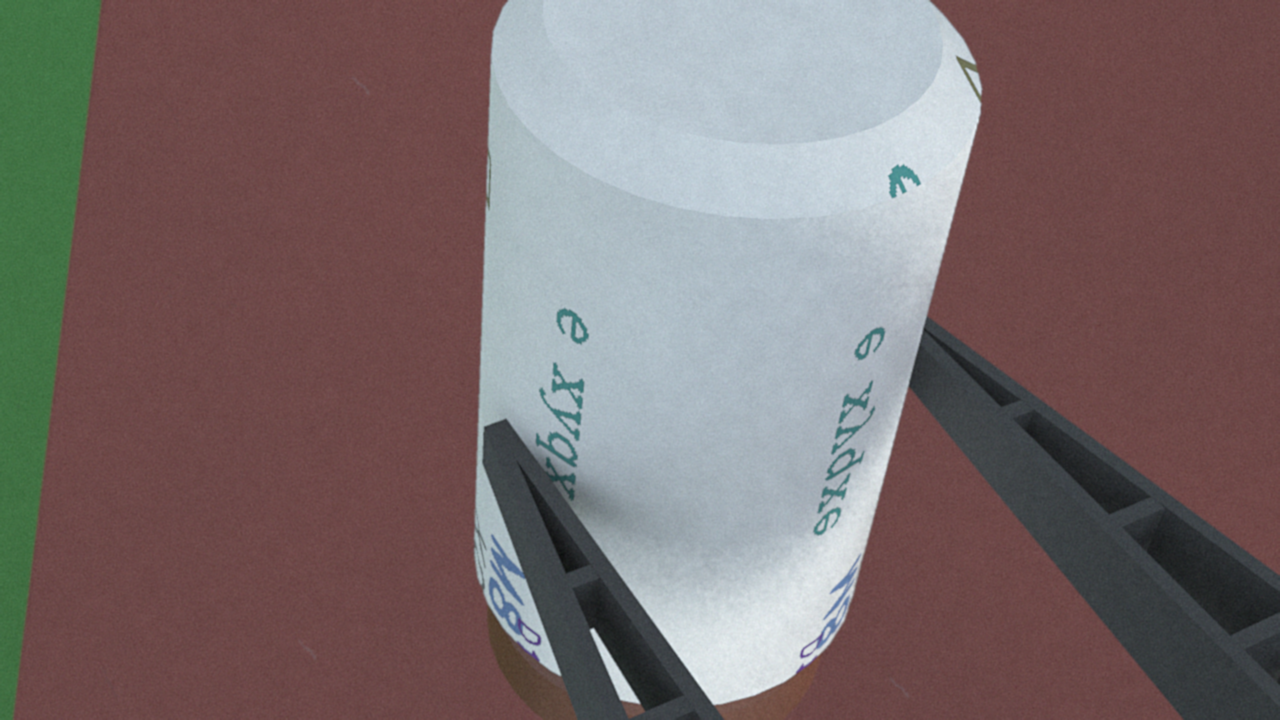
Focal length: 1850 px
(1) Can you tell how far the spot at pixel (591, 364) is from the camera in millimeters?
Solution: Maybe 233 mm.
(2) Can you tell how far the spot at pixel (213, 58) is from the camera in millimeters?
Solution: Maybe 581 mm.
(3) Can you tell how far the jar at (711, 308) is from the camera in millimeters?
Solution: Maybe 220 mm.
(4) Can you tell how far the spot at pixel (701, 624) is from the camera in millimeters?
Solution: Maybe 263 mm.
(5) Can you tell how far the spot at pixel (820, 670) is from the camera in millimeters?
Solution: Maybe 545 mm.
